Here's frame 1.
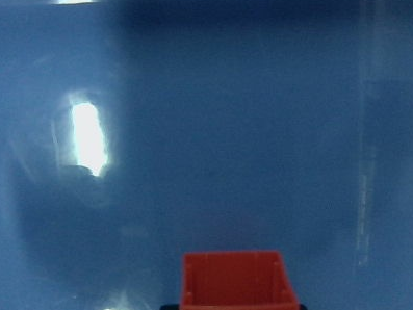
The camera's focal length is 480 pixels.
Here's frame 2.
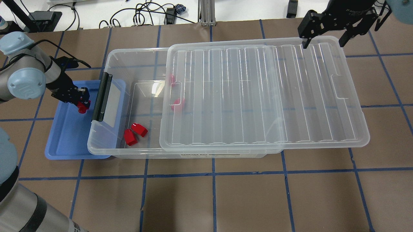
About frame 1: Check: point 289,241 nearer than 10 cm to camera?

No.

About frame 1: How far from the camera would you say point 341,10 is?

About 16.6 cm.

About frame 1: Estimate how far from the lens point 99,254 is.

About 17.7 cm.

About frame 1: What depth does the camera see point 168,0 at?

About 16.0 cm.

